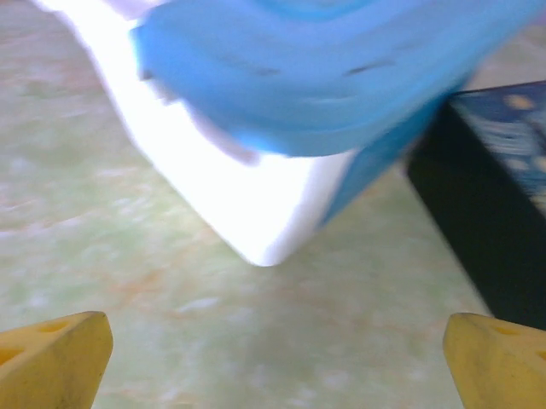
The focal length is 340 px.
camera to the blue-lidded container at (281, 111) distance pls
I'd say 3.3 inches.
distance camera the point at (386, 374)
8.6 inches, roughly.
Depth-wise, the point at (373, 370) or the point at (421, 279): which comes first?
The point at (373, 370), it seems.
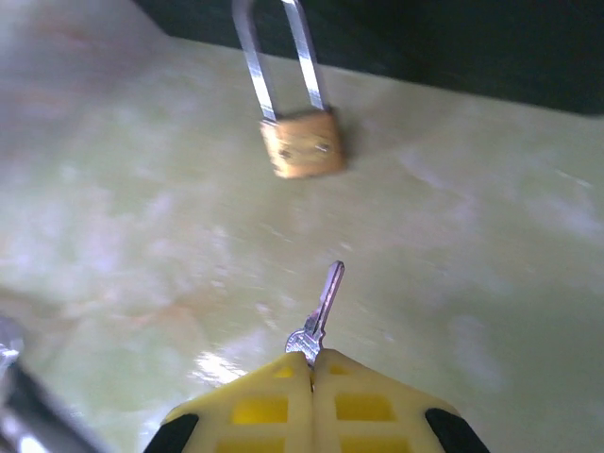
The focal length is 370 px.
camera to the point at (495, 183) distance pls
I'd say 5.3 inches.
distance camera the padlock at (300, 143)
5.8 inches, roughly.
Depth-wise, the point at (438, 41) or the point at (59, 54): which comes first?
The point at (438, 41), it seems.
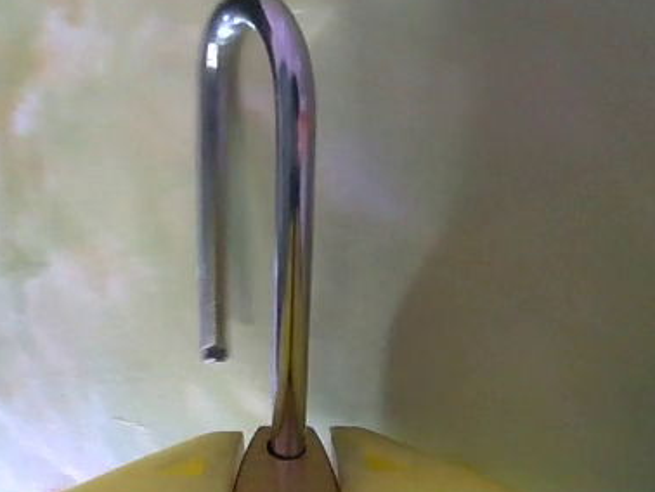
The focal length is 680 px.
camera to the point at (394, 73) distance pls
I'd say 2.8 inches.
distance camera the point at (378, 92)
2.9 inches, roughly.
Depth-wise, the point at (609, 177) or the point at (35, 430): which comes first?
The point at (609, 177), it seems.
